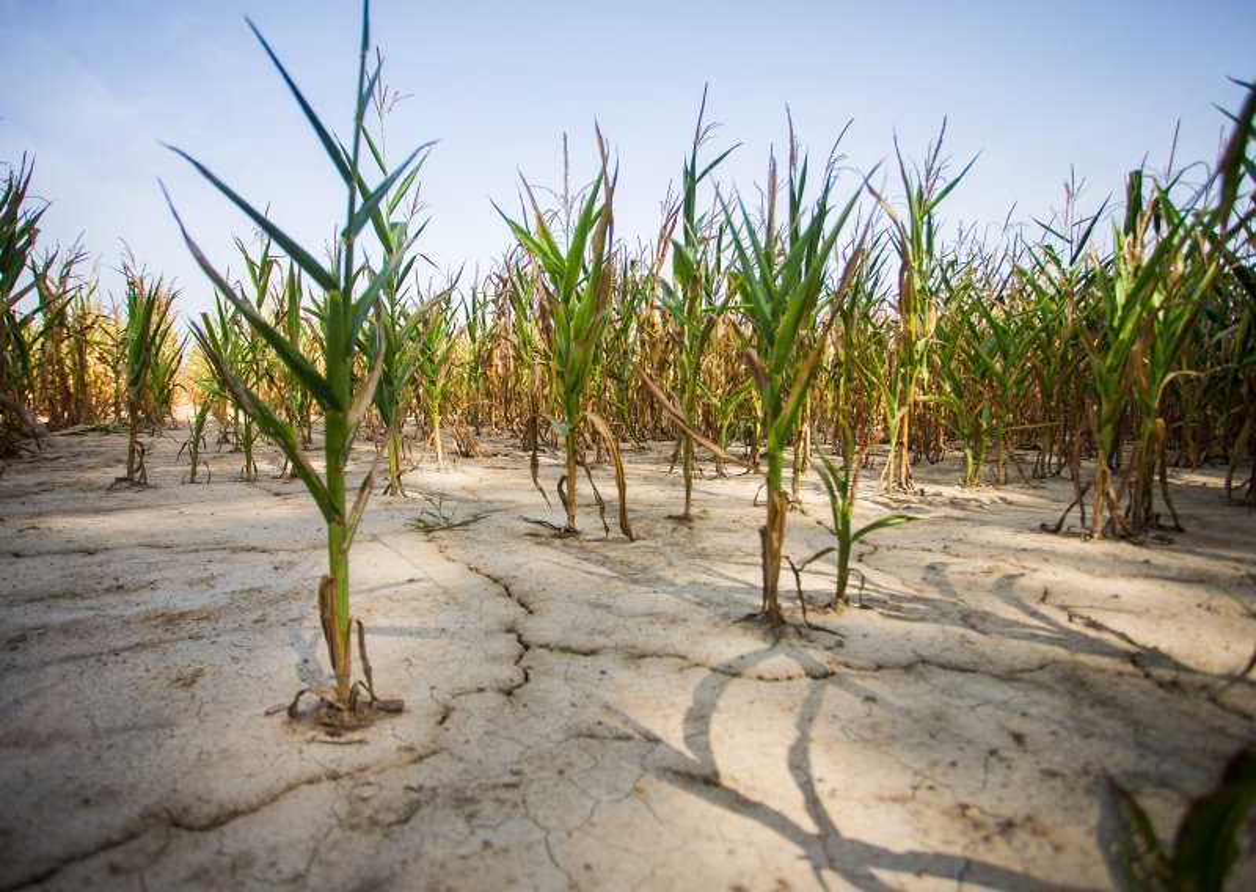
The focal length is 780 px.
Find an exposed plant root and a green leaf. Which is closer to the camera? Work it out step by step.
Exposed plant root: at (355, 701), depth ≈ 109.6 cm
Green leaf: at (262, 325), depth ≈ 98.7 cm
Comparison: 98.7 < 109.6
Closer to the camera: green leaf
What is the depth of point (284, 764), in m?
1.004
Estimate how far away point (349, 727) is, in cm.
107.5
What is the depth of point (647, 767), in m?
1.004
